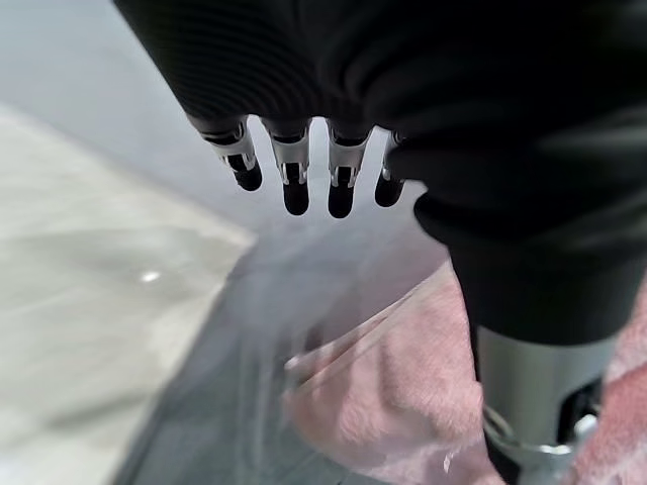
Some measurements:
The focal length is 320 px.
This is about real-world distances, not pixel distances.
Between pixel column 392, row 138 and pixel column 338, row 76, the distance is 0.7 inches.
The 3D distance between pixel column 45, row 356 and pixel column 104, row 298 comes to 1.5 inches.
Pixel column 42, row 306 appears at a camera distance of 6.4 inches.
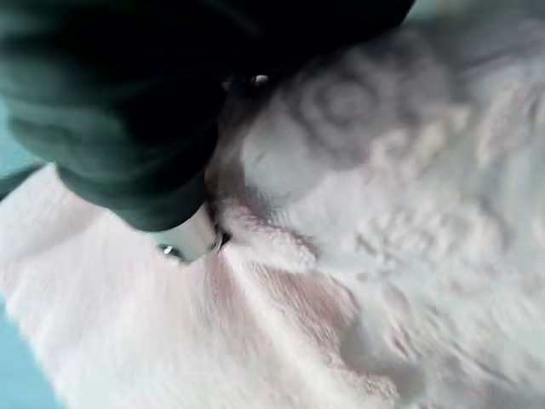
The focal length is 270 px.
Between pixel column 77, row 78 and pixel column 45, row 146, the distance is 2.3 inches.
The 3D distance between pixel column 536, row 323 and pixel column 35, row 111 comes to 8.7 inches.
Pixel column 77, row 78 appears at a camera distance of 1.9 inches.
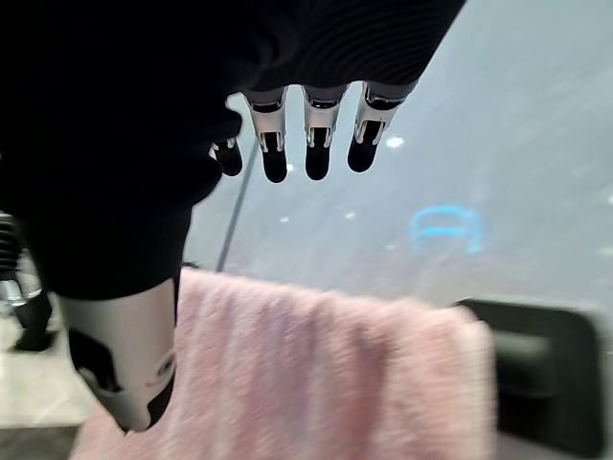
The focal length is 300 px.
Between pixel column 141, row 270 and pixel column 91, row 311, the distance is 0.5 inches.
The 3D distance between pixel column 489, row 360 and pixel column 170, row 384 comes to 6.5 inches.
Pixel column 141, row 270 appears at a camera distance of 2.4 inches.
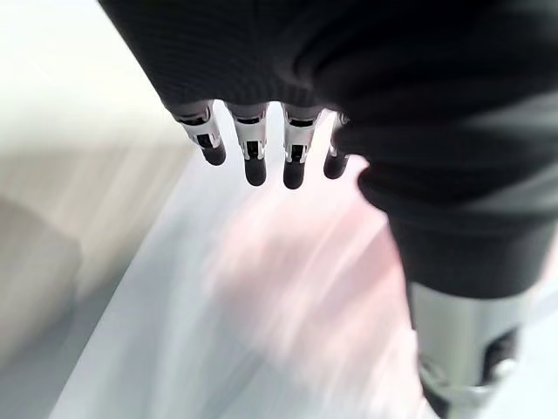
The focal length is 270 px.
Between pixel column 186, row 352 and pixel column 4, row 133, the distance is 13.7 inches.
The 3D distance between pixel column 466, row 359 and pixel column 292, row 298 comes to 11.7 inches.
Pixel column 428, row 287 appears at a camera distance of 3.0 inches.
